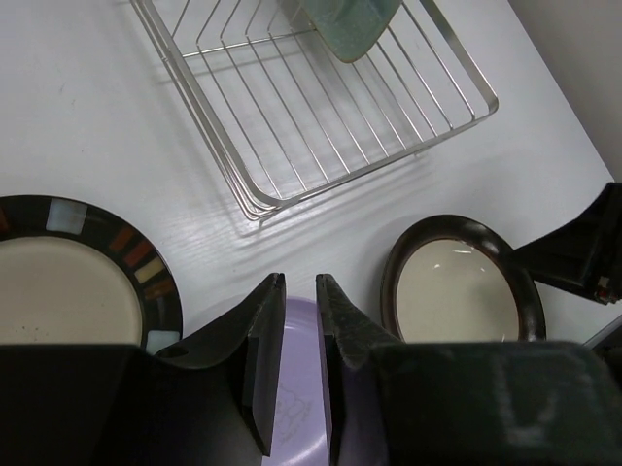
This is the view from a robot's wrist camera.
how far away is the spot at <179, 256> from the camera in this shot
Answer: 354 millimetres
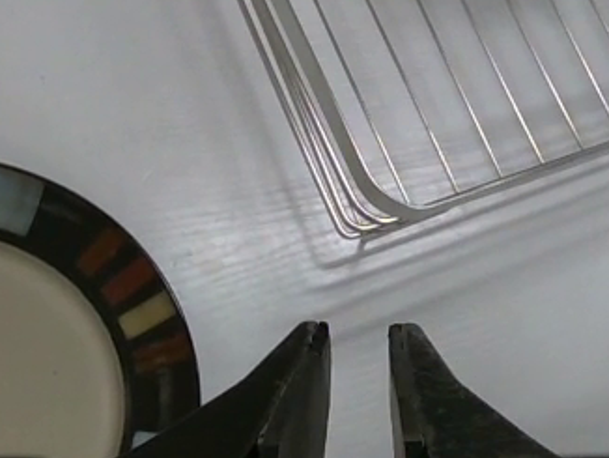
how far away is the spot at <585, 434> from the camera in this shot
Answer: 383 millimetres
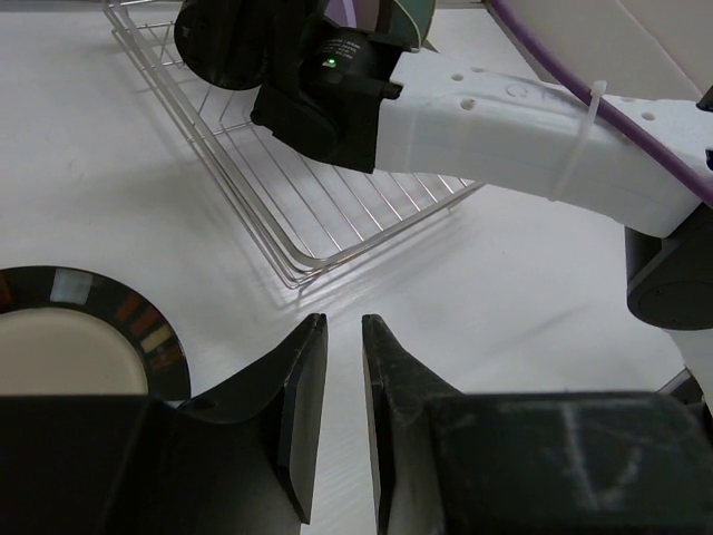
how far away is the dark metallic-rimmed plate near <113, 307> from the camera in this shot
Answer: 356 millimetres
